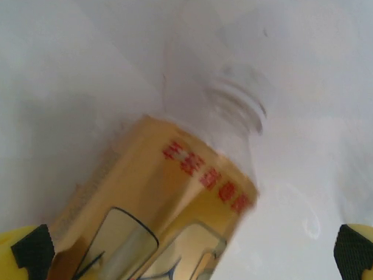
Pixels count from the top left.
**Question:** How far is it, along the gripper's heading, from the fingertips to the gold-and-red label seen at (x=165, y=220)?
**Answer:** 5 millimeters

